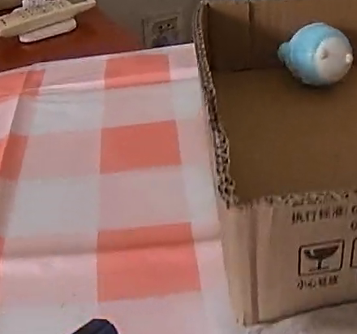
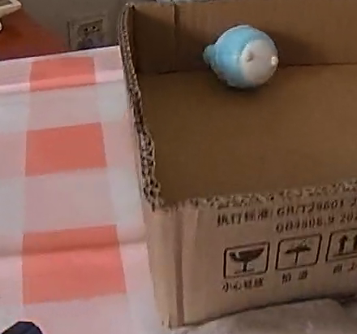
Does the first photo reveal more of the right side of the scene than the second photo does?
no
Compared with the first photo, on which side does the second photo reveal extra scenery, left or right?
right
